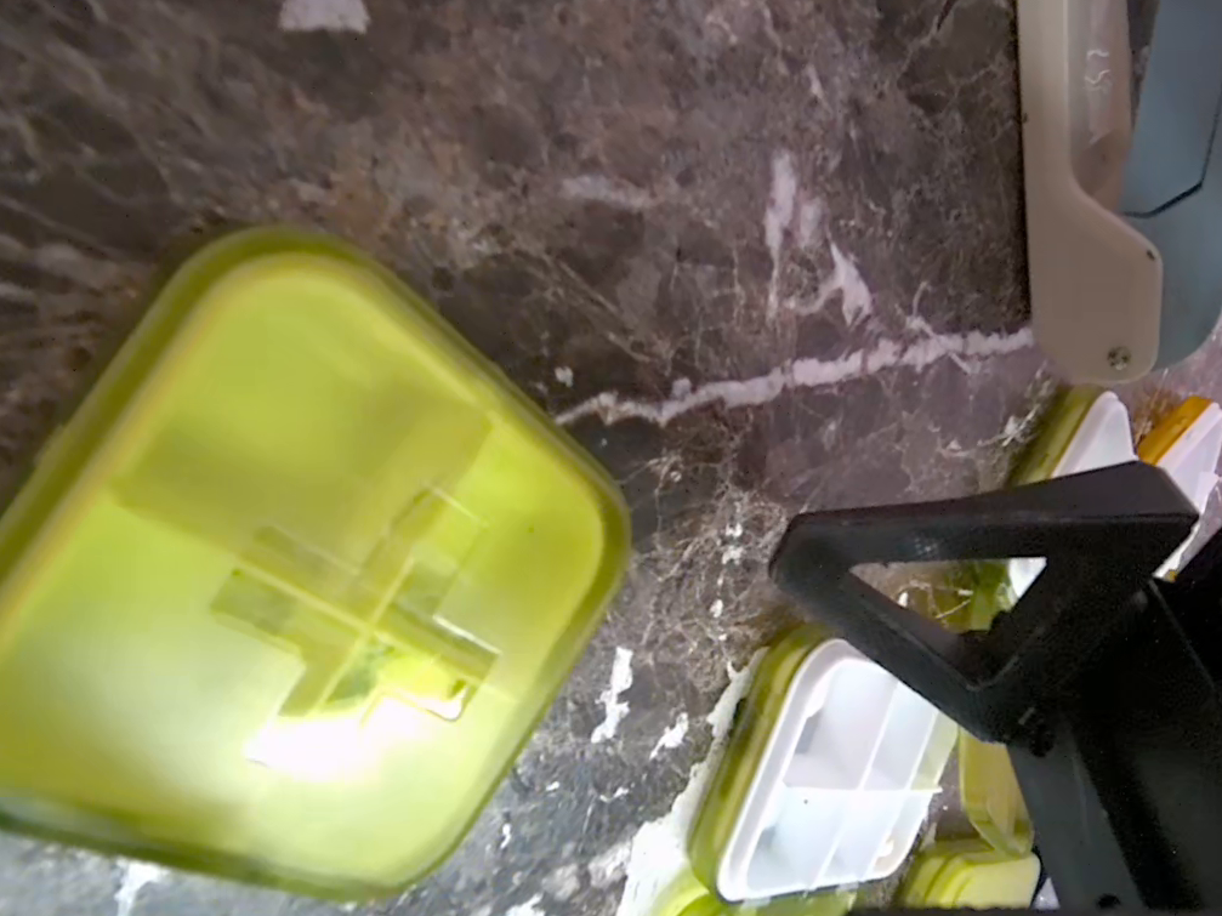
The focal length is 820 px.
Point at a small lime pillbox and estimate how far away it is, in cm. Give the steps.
Pixel: (273, 575)
Edges: (43, 452), (505, 771)
Size in pixels = √((505 − 43)² + (771 − 452)²) = 561 px
Real size ≈ 6.9 cm
Distance from the camera = focal length × real size / size in pixels = 820 × 6.9 / 561 = 10.1 cm
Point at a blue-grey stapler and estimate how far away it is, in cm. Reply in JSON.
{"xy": [1195, 83], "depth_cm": 17.1}
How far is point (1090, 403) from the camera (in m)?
0.260
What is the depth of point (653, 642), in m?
0.172
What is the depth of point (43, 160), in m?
0.085
